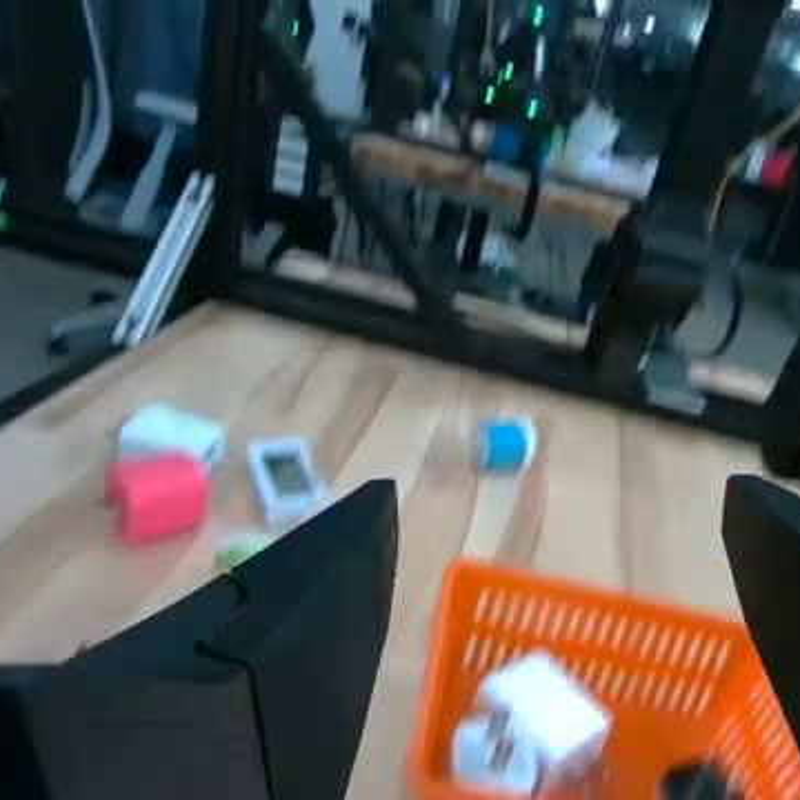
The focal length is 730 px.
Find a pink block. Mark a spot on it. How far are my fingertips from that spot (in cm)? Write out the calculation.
Where the fingertips would meet: at (580, 515), depth: about 10.9 cm
Pink block: at (154, 487), depth: about 35.3 cm
Ahead = object depth - fingertip depth = 35.3 - 10.9 = 24.4 cm
Right of the fingertips: about -18.4 cm
Down from the fingertips: about 2.8 cm
Straight-line distance = sqrt(ahead^2 + right^2 + down^2) = sqrt(24.4^2 + (-18.4)^2 + 2.8^2) = 30.7 cm
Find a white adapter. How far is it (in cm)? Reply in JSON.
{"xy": [161, 432], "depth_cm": 40.8}
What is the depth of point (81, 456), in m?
0.407
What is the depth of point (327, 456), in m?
0.470
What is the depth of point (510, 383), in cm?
63.4
